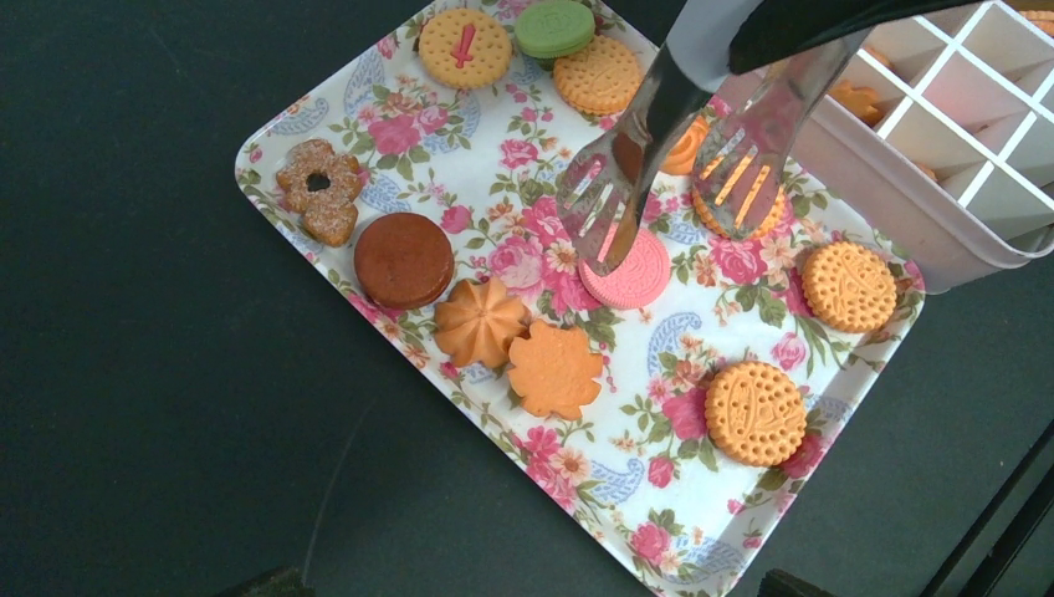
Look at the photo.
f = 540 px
Query: Which side edge of the image does the orange cookie at (847,279) manage to be nearer to than the pink round cookie at (630,286), right or left? Format: JSON
Result: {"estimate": "right"}
Query: Sliding the pink round cookie at (630,286) straight sideways in the image until it meets the orange cookie at (847,279), which direction would it travel: left or right? Format: JSON
Result: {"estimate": "right"}
